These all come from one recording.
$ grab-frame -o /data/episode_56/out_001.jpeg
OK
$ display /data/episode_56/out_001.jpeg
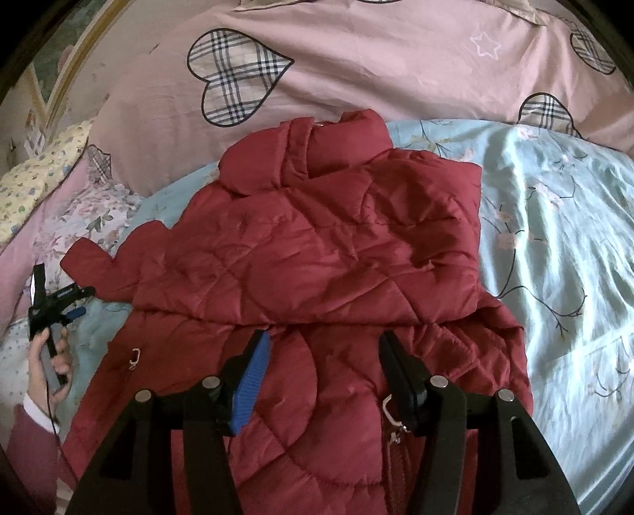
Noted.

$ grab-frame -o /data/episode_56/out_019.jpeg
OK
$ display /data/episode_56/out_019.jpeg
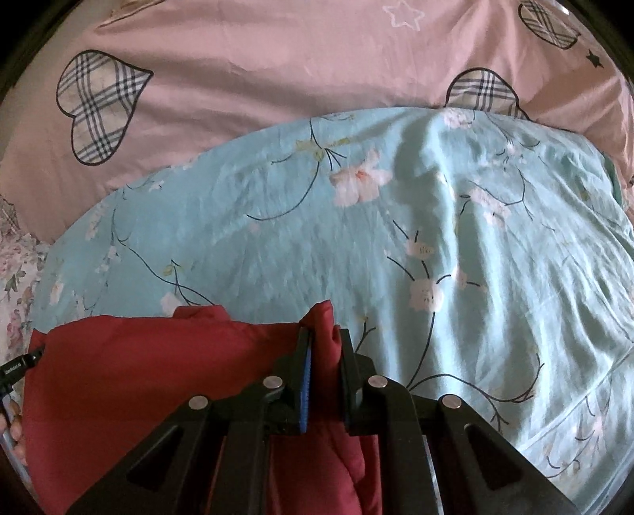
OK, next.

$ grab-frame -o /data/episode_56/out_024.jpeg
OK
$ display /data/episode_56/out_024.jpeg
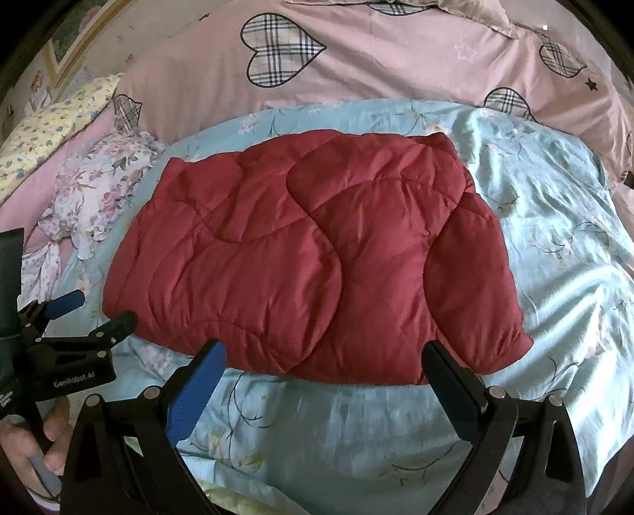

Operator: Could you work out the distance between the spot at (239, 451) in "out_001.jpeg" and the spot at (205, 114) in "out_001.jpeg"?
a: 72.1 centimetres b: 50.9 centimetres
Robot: b
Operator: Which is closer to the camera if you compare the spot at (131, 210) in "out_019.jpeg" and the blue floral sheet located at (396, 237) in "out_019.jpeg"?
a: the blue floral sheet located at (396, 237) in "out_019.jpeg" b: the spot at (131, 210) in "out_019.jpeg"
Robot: a
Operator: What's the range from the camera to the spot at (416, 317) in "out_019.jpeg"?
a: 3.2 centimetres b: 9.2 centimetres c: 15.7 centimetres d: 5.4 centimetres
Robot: c
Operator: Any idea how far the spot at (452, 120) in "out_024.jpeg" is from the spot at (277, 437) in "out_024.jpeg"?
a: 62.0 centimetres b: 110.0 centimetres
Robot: a
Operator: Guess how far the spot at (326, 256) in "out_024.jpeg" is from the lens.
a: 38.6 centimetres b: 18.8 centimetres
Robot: b
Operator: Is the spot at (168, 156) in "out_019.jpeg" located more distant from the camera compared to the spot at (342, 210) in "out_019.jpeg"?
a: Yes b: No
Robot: a
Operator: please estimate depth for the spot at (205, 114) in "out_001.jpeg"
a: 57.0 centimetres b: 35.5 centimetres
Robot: b
